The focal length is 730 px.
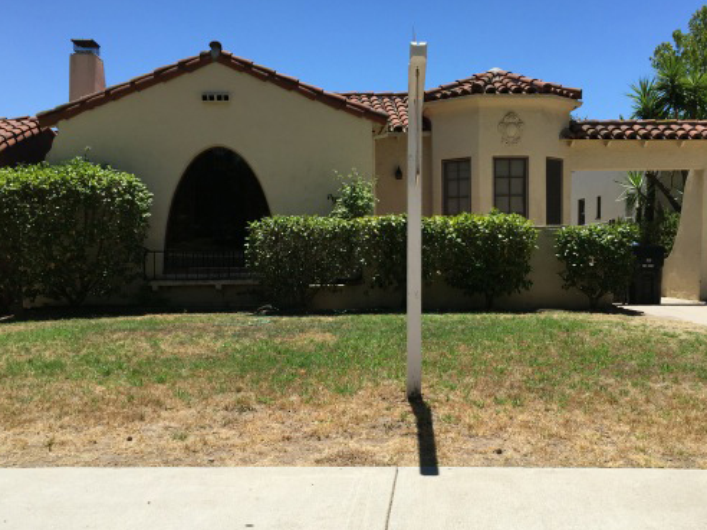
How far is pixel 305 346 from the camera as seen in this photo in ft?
29.0

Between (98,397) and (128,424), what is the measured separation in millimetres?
872

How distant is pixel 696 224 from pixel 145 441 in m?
13.8

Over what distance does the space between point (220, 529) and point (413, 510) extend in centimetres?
112

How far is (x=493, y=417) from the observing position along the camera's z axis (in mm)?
6071

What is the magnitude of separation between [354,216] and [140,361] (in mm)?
6453

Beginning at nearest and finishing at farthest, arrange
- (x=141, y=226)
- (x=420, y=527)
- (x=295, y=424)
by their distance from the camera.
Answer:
(x=420, y=527), (x=295, y=424), (x=141, y=226)

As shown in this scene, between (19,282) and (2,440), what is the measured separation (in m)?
7.75

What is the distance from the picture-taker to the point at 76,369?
7830 mm

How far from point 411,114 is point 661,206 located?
16.0 meters

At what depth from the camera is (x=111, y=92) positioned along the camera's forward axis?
14.5 m

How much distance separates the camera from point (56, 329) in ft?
34.3

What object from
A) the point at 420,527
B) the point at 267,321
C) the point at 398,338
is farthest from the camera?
the point at 267,321

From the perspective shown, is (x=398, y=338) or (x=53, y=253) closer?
(x=398, y=338)

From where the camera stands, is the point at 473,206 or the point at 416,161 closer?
the point at 416,161

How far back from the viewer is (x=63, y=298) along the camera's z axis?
13620 millimetres

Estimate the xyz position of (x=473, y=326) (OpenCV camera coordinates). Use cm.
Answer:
(170, 87, 1019)

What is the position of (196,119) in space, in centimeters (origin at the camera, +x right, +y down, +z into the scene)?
(-316, -291, 1476)

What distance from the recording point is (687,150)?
1566 cm

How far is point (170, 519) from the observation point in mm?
4213

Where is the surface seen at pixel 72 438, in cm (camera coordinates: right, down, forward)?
(-224, 139, 580)

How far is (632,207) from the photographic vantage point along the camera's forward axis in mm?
22048
